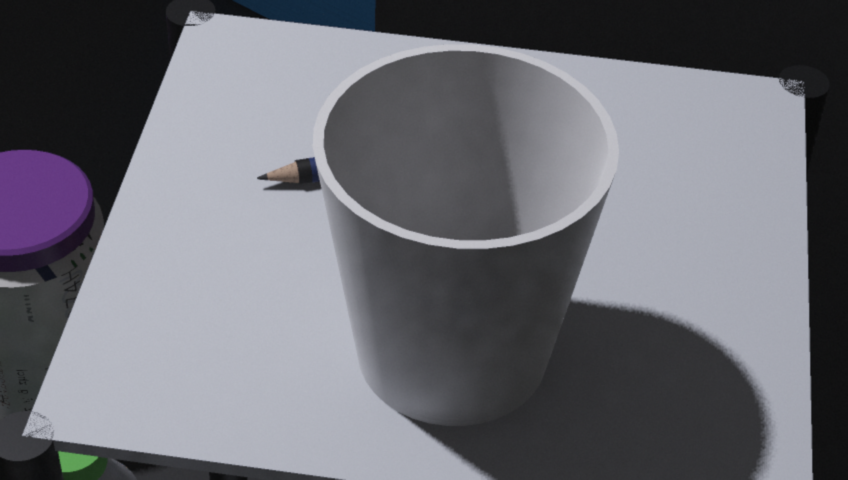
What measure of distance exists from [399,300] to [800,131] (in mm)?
214

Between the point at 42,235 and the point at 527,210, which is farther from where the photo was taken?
the point at 42,235

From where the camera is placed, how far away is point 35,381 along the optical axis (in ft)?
2.80

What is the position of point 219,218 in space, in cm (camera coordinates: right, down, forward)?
(-7.0, -0.7, 58.4)

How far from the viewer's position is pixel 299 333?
21.57 inches

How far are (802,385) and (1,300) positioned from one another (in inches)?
16.55

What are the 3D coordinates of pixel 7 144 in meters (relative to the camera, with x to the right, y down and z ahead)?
(-0.551, -0.126, 2.268)

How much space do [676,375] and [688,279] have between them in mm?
43

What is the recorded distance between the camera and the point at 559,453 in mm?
517

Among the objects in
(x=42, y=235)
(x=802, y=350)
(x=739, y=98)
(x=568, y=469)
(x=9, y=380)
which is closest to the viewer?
(x=568, y=469)

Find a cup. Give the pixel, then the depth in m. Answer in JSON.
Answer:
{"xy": [461, 180], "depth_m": 0.537}

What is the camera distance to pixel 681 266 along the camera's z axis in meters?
0.57

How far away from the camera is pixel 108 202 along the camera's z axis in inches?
86.47

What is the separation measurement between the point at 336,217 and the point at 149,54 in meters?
1.99

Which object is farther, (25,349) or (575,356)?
(25,349)

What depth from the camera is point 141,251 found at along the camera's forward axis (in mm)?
571

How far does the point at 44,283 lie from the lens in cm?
80.9

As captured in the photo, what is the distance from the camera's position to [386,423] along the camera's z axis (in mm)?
523
